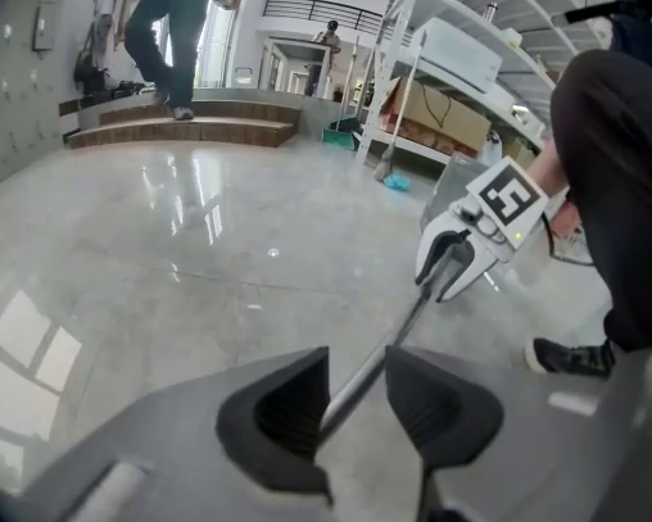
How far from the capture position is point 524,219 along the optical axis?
0.14 m

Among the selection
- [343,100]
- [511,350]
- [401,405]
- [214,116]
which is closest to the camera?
[401,405]

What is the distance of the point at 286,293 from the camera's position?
0.26 m

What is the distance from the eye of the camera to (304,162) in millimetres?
750

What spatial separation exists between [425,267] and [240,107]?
1.35 meters

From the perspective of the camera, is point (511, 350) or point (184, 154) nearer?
point (511, 350)

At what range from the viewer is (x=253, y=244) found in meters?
0.32

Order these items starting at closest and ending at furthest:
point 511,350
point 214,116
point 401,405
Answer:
point 401,405 < point 511,350 < point 214,116

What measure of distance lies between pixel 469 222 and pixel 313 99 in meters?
1.50

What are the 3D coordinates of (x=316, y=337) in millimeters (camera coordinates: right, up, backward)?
(-12, -89, -216)

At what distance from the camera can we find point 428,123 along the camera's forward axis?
75.1 centimetres

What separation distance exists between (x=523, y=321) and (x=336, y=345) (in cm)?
40.9

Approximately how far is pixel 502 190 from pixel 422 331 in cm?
20.9

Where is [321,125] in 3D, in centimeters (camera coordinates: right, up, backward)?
(-5.4, 102.6, -127.6)

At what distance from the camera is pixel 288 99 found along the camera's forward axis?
115.1 centimetres

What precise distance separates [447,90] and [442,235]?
1.08 m

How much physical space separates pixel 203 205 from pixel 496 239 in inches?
20.34

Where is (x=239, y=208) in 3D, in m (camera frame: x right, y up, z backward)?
(-0.186, 0.111, -0.392)

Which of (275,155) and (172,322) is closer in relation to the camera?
(172,322)

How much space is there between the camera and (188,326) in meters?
0.19

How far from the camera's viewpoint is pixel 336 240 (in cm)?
36.9

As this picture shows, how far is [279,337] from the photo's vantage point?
208 mm

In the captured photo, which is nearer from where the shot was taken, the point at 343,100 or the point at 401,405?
the point at 401,405
